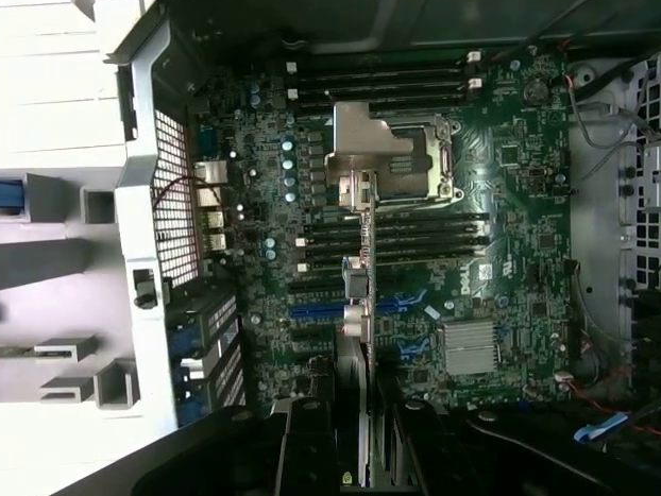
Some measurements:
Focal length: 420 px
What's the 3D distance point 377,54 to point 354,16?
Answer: The distance from point 377,54 to point 354,16 is 6 centimeters.
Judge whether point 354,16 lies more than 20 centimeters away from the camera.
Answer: Yep
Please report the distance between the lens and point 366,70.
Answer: From where the picture was taken, point 366,70 is about 34 centimeters away.
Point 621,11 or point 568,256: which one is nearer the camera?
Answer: Of point 568,256 and point 621,11, the one nearer the lens is point 621,11.
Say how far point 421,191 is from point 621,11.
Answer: Point 621,11 lies at a distance from point 421,191 of about 18 centimeters.
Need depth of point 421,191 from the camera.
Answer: Seen from the camera, point 421,191 lies at a depth of 34 centimeters.
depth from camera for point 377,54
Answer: From the look of it, point 377,54 is 34 centimeters from the camera.
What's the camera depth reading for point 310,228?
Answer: From the look of it, point 310,228 is 34 centimeters from the camera.
